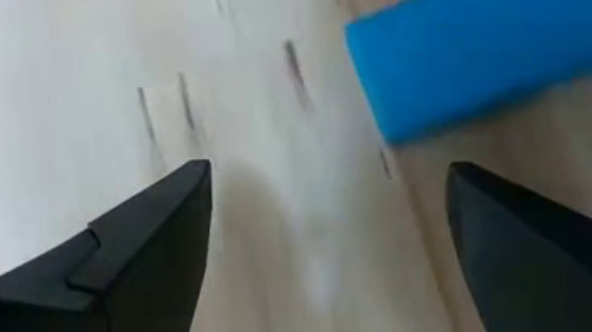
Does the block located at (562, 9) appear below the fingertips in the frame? No.
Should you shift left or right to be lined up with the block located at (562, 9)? Right.
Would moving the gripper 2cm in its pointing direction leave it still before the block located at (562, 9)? No.
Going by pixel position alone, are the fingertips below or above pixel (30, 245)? Above.
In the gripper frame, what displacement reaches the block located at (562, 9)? Right: 4.5cm / up: 3.4cm / forward: 1.0cm.
